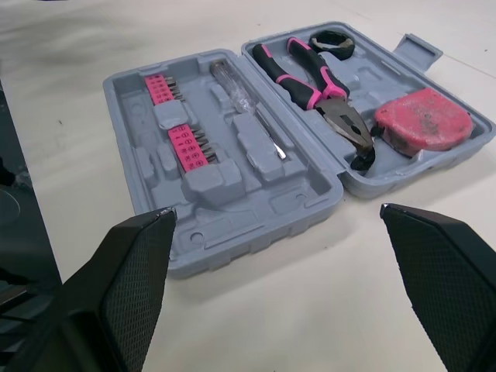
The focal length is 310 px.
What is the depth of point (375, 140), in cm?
22.8
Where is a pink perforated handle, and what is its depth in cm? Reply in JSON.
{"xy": [188, 151], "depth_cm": 20.7}
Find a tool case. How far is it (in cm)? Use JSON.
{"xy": [243, 201], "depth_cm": 18.7}
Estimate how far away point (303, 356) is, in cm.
14.2
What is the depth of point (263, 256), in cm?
17.2
